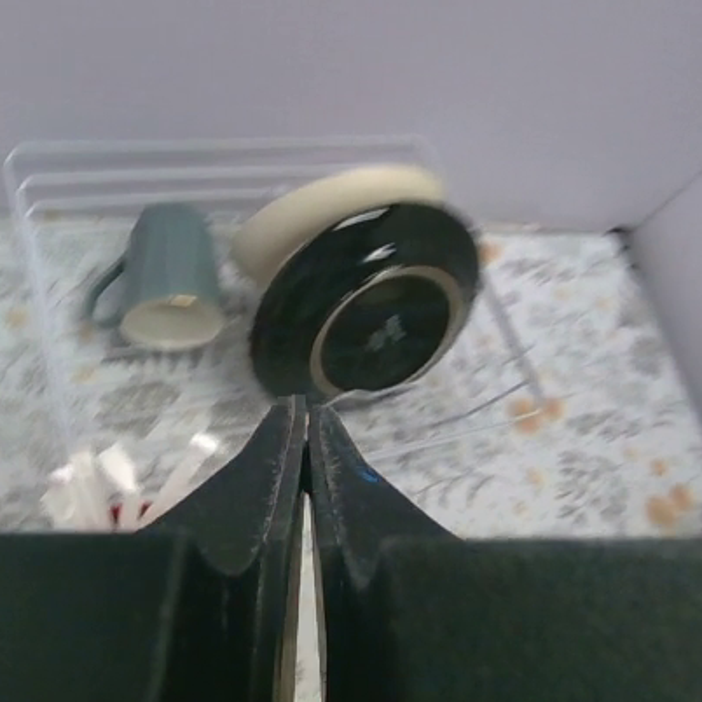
the cup at pixel (170, 311) physical width = 10.2 cm
measured depth of the cup at pixel (170, 311) = 58.4 cm
